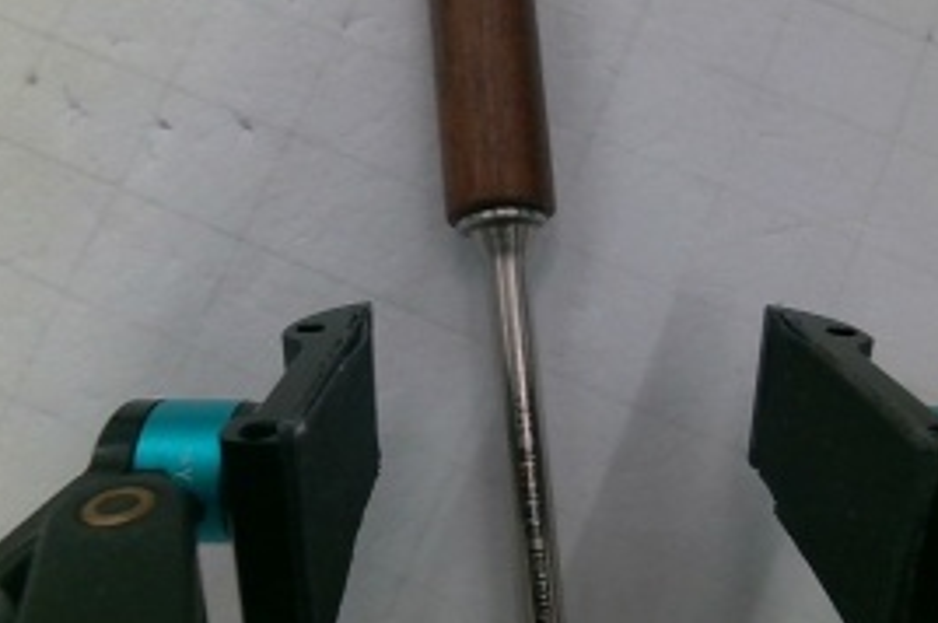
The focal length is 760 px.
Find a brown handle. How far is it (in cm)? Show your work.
Position in the image: (484, 36)
Edges: (437, 65), (538, 56)
Span in pixels = sqrt((538 - 437)**2 + (65 - 56)**2) = 101 px
Real span ~ 1.6 cm
Depth = focal length * real span / span in pixels = 760 * 1.6 / 101 = 12.0 cm
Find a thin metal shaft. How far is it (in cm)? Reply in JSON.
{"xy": [502, 229], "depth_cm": 11.7}
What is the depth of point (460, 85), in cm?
11.6
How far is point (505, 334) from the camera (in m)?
0.120
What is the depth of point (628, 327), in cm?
12.6
